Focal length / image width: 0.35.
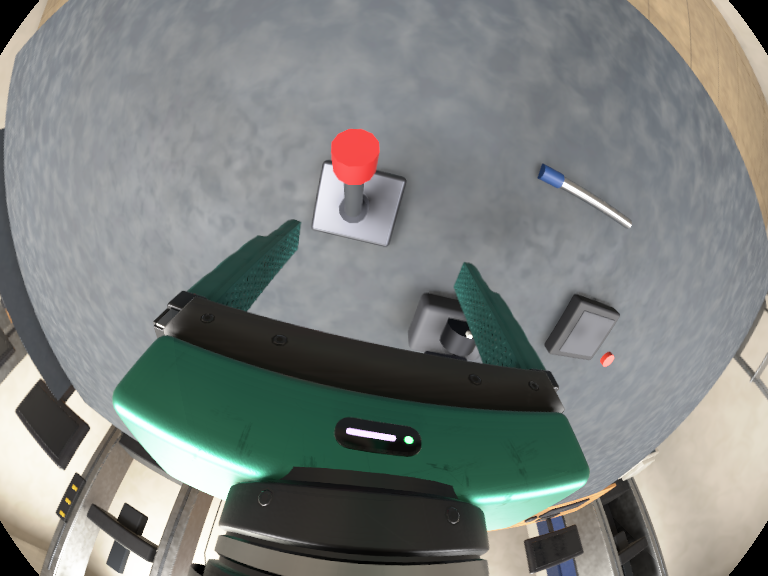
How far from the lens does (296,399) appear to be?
55mm

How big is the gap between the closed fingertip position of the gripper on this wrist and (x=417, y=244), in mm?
111

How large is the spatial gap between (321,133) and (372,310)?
224 mm

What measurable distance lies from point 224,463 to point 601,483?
191.9 cm

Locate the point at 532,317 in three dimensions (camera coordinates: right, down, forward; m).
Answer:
(0.216, 0.043, 0.352)

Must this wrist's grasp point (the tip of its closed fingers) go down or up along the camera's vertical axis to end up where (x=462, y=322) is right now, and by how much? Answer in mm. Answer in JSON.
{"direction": "down", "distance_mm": 66}

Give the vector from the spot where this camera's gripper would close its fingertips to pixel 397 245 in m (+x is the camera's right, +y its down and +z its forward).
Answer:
(0.018, -0.023, 0.102)

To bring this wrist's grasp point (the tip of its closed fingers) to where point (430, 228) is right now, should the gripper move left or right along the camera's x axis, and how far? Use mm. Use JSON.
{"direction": "right", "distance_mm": 55}

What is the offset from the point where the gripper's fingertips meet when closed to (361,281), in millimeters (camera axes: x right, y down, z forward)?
(-25, 18, 125)

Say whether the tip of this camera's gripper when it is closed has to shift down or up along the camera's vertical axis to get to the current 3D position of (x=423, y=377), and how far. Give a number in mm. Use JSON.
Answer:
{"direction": "down", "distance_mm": 51}

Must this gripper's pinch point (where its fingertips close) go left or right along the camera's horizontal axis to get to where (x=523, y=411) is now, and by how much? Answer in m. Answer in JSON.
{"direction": "right", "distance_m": 0.045}

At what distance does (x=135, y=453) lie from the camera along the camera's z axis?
1416 millimetres

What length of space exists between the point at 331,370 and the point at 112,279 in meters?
0.59

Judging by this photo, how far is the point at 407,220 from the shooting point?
0.29 meters

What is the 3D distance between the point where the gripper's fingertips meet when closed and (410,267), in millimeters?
120

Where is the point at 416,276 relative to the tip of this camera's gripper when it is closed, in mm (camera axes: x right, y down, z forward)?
(42, 12, 120)

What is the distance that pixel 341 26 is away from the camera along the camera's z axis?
7.41 inches

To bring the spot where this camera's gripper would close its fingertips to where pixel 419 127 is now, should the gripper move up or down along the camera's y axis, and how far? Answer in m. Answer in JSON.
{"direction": "up", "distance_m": 0.140}

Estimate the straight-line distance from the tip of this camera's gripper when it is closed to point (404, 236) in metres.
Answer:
0.10

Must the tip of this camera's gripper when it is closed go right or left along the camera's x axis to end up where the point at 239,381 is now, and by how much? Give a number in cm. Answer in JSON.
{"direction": "left", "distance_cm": 3.1}
